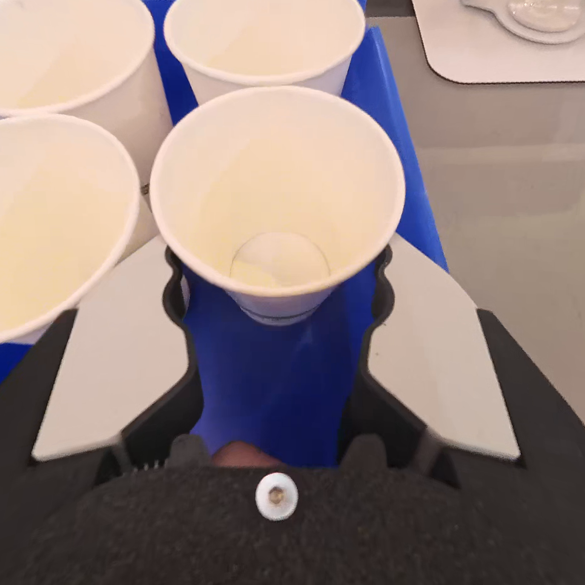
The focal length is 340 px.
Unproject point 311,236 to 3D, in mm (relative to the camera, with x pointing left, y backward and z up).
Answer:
(-9, -164, 29)

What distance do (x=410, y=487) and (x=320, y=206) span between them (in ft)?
0.380

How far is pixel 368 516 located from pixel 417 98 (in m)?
0.312

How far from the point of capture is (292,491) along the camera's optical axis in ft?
0.176

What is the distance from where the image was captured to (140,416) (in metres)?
0.065

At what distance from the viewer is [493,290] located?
0.226 metres

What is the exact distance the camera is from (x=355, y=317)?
0.683ft

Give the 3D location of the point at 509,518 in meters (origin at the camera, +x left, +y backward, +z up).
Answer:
(-0.032, -0.055, -0.032)

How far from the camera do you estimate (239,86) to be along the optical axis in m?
0.135

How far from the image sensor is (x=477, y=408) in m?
0.069

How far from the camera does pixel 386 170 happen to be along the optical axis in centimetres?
11.5

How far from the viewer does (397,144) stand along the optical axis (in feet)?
0.459

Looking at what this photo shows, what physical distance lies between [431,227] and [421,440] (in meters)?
0.084

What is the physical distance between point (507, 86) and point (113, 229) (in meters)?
0.332

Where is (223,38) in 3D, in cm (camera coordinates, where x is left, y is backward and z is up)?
(3.5, -16.0, 12.9)

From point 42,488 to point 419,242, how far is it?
123 mm

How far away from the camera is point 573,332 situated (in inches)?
8.63
